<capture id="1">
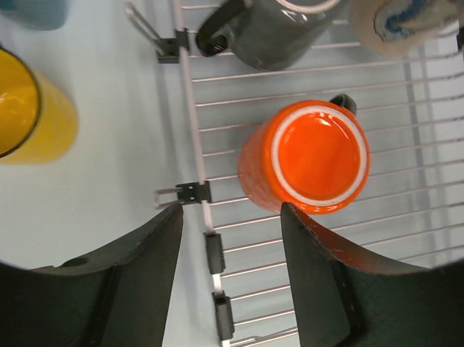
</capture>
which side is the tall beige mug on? right
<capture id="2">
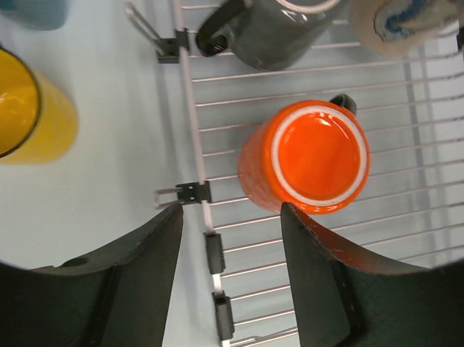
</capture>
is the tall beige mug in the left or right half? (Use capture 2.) right
